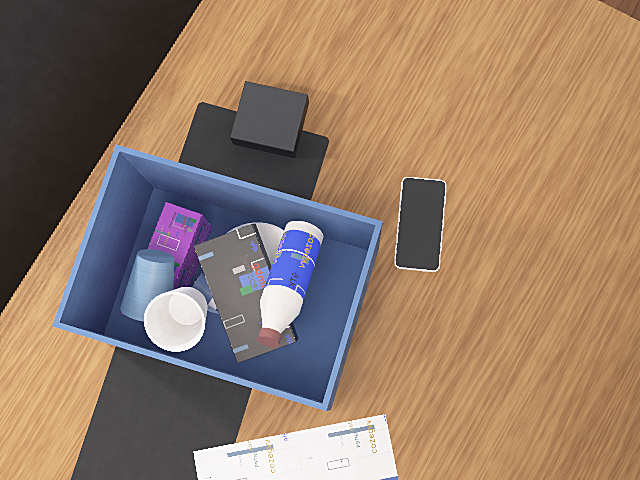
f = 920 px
By what amount is the box at <269, 119> deeper than the bottle at <288, 280> in m?
0.23 m

Checking: how far is the cup at <176, 319> from my camera right now in m?
1.28 m

Camera-to-phone at <420, 224> range in m?
1.44 m

How far is the box at <269, 119> located from the bottle at <288, 280> in m?
0.33 m

If I'm looking through this camera, how far away is the surface at <270, 240> in m?
1.37 m

Is the surface at <94, 152> set back farther from the camera than the surface at <524, 53>? Answer yes or no.
yes

